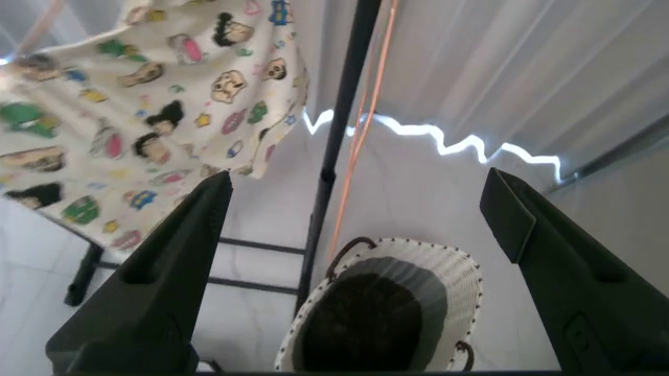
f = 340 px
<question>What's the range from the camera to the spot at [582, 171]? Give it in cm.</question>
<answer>The camera is 137.1 centimeters from the spot at [582, 171].</answer>
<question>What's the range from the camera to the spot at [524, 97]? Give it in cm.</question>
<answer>The camera is 125.4 centimeters from the spot at [524, 97].</answer>
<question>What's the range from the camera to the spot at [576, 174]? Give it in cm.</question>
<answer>The camera is 138.9 centimeters from the spot at [576, 174].</answer>
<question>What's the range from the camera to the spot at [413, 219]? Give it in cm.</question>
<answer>The camera is 134.0 centimeters from the spot at [413, 219].</answer>
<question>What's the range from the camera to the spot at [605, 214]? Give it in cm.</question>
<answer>The camera is 112.8 centimeters from the spot at [605, 214].</answer>
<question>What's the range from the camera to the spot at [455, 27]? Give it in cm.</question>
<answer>The camera is 106.1 centimeters from the spot at [455, 27].</answer>
